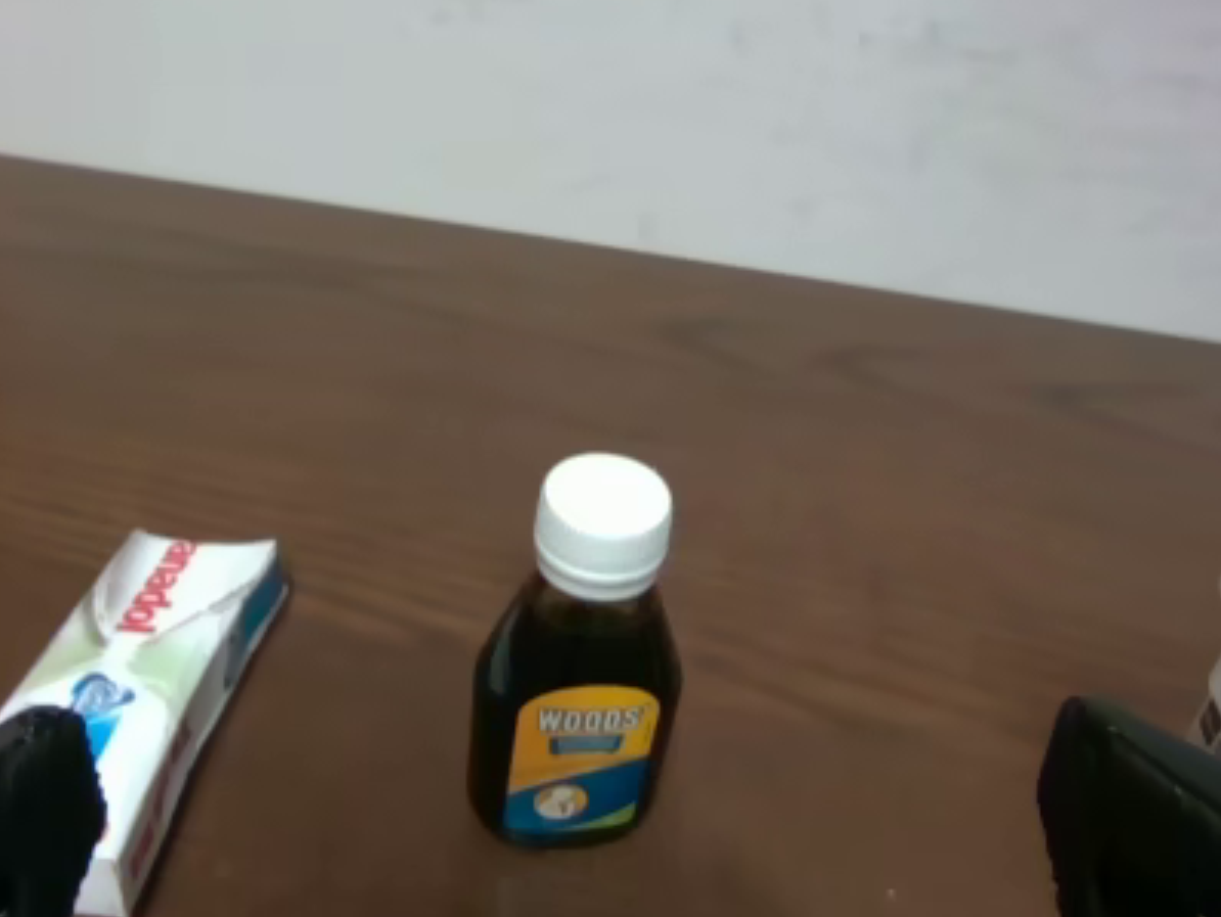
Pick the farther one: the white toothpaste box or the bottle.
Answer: white toothpaste box
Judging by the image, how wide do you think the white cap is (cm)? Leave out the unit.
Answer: 2.9
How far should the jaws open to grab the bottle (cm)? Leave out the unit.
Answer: 4.6
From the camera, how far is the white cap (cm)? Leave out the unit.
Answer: 22.1
